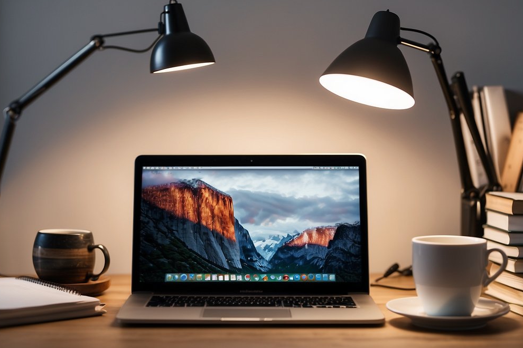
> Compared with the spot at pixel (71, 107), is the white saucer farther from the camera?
No.
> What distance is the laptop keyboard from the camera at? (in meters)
1.155 m.
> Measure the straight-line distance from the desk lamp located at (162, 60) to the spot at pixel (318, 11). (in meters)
0.319 m.
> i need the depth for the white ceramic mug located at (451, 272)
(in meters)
1.063 m.
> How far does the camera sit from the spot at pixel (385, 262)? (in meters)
1.401 m.
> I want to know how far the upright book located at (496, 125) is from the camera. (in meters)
1.340 m.
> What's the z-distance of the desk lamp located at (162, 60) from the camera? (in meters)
1.193 m.
